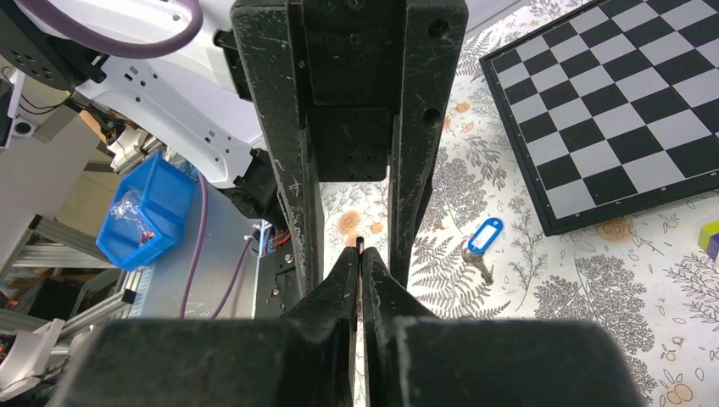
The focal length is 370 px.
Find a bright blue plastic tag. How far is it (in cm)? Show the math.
Position in the image: (487, 232)
Edge pixels: (472, 252), (498, 219)
Size in the image = sqrt((498 - 472)^2 + (252 - 219)^2) = 42 px
True size ≈ 4.9 cm
Distance from the camera = focal length * true size / size in the image = 370 * 4.9 / 42 = 43.2 cm
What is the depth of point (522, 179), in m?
0.426
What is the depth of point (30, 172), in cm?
205.5
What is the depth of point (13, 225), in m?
1.904
